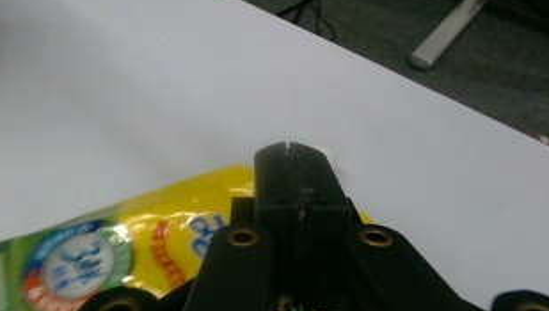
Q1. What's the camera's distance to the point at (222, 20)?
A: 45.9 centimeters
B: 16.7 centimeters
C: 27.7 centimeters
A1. C

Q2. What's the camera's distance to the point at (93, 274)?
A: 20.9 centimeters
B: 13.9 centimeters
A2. B

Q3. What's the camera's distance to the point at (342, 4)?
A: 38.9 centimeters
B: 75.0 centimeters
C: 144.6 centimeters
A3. C

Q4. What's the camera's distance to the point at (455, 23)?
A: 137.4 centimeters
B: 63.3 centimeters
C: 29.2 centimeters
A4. A

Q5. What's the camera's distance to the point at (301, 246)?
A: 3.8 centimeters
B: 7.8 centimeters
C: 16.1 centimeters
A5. B

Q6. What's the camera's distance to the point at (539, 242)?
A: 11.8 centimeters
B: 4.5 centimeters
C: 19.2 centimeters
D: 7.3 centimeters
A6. C

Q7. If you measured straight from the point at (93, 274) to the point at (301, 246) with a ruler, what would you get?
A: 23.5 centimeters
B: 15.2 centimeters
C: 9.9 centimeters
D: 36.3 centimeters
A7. C

